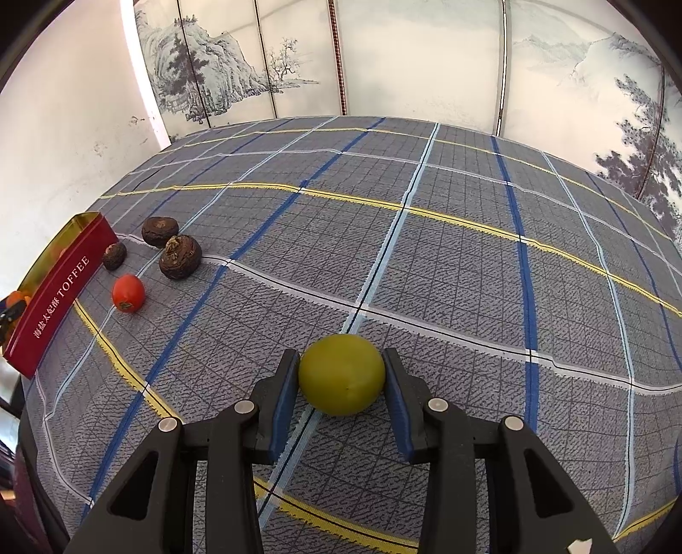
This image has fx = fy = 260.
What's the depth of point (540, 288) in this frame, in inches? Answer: 5.7
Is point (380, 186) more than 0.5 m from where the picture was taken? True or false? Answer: false
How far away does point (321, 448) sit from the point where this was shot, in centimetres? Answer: 10.3
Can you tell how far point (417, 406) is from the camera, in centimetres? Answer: 7.9
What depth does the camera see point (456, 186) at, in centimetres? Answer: 23.3
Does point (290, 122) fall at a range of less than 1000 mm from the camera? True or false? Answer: true
